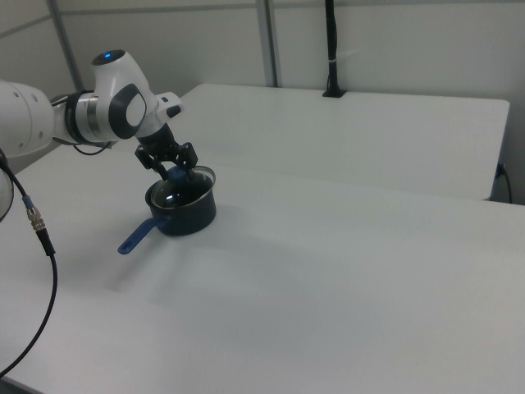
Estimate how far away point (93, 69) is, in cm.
96.4
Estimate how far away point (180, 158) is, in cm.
116.3
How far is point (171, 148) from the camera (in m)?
1.131
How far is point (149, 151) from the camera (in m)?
1.115
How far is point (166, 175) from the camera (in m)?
1.237
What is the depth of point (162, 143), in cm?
110.3
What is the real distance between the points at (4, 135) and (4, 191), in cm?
11.0
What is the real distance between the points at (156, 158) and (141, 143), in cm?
6.3
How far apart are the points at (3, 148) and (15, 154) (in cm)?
4.2
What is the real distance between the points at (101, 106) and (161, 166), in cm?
30.9
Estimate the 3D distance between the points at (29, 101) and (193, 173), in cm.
51.4
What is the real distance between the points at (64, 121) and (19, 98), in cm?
25.1
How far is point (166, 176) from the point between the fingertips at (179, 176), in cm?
3.5
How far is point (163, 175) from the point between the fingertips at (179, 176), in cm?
3.8
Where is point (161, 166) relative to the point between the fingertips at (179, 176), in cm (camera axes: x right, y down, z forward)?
-4.2, -2.6, -1.0
